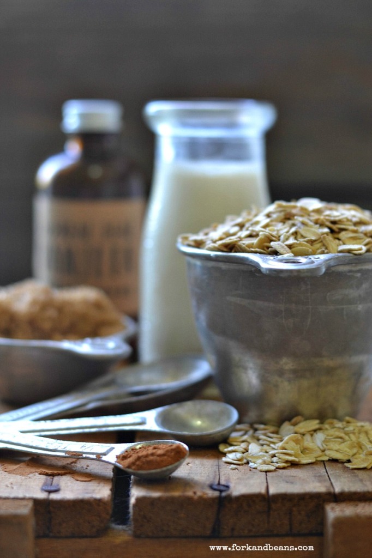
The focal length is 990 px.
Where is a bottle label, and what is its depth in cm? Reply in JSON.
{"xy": [89, 246], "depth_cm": 48.7}
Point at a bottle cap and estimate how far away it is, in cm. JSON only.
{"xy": [91, 115], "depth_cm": 48.6}
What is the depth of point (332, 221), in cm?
37.2
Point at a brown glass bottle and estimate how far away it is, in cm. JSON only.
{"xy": [91, 207], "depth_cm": 48.6}
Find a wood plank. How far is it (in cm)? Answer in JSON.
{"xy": [178, 500], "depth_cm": 32.7}
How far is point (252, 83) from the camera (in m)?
0.580
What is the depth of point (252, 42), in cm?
57.5
